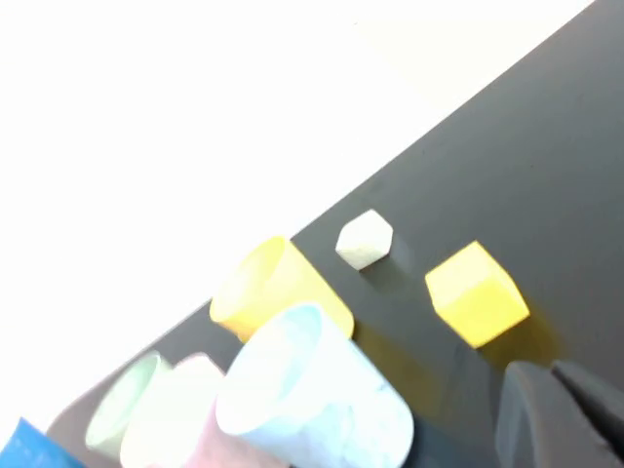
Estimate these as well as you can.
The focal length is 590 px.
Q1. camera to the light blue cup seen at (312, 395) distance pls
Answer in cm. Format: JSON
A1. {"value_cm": 24.8}

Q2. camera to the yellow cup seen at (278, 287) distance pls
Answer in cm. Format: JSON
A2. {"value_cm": 34.4}

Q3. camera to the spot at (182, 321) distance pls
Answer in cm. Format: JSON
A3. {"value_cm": 66.4}

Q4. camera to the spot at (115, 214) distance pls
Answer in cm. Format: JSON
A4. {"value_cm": 63.8}

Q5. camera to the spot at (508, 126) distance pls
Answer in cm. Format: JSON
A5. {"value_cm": 40.7}

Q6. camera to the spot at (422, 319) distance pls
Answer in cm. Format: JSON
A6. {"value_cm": 34.0}

